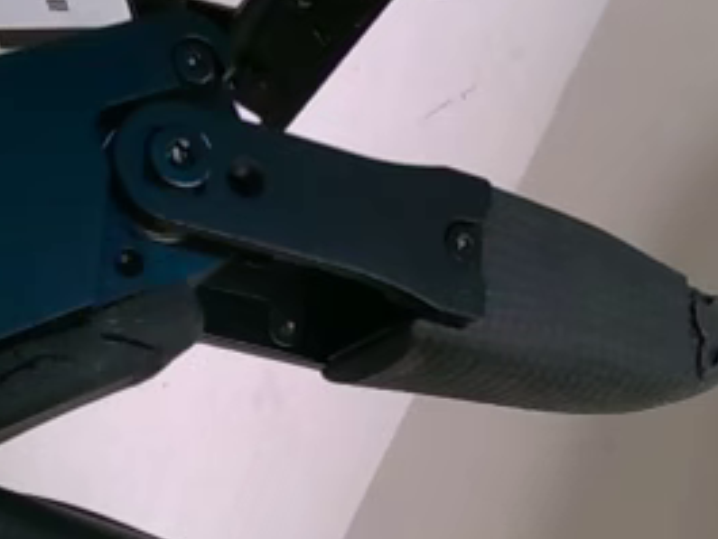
Query: For the log: distance between the spot at column 310, row 123 and the spot at column 180, row 475 (millimetres)?
Result: 182mm
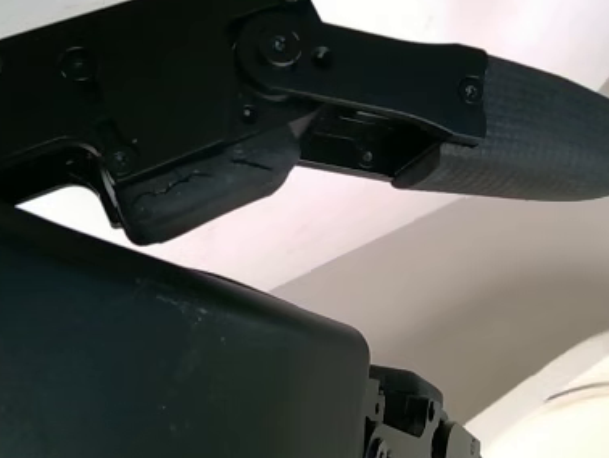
Query: For the log: distance between the spot at column 464, row 376 and the spot at column 313, row 276 (millimetres)?
Result: 420mm
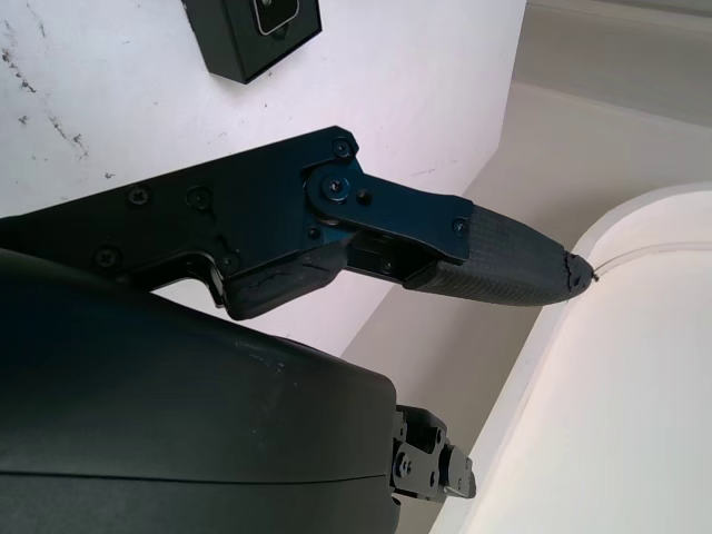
Query: For the log: distance between the spot at column 276, row 76 and the spot at column 574, row 223 (millimetres)?
Result: 1063mm
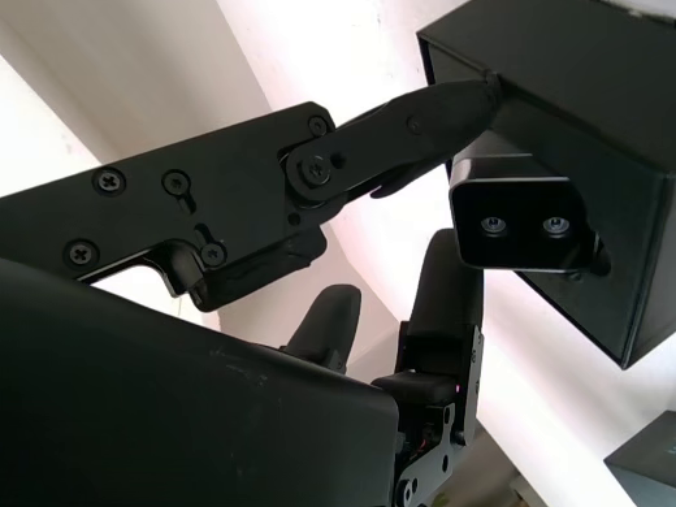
Query: For the log: distance between the spot at column 502, row 506 and the spot at column 113, row 241 (millimetres)?
Result: 1832mm
